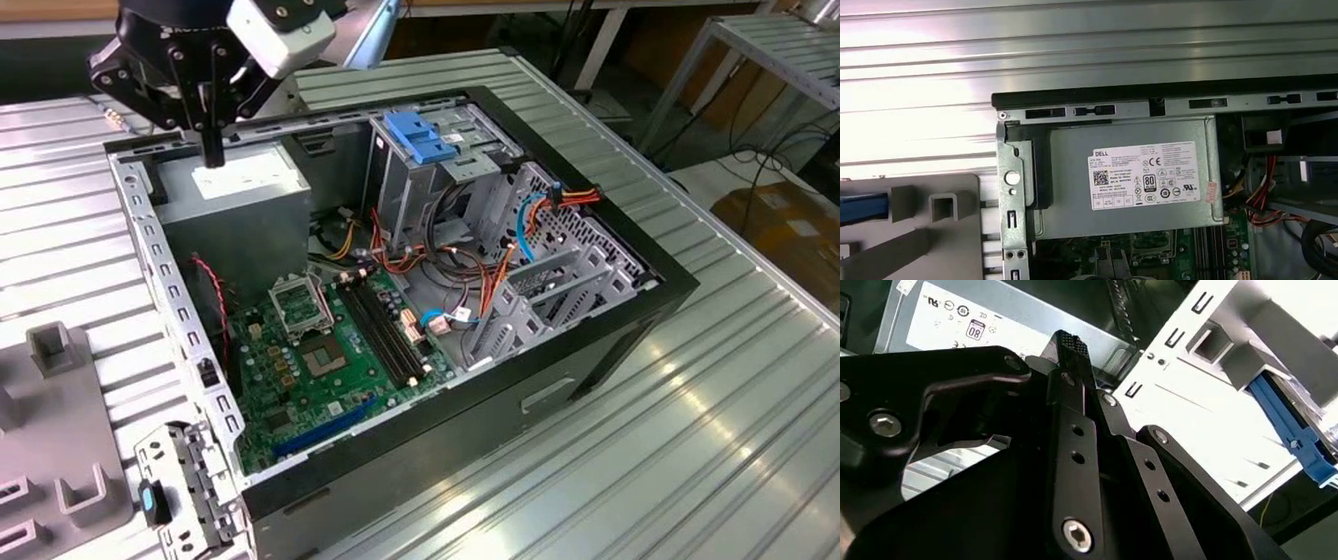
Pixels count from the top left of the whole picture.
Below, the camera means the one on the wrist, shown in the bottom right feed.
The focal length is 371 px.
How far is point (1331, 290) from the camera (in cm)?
33.8
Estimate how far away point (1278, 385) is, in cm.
33.1
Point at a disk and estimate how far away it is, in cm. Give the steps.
Position in the image: (1292, 433)
Edge pixels: (1281, 439), (1303, 422)
Span in pixels = sqrt((1303 - 1281)^2 + (439 - 422)^2) = 28 px
Actual span: about 2.1 cm
Distance from the camera = focal length * actual span / span in pixels = 371 * 2.1 / 28 = 27.8 cm
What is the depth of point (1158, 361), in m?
0.200
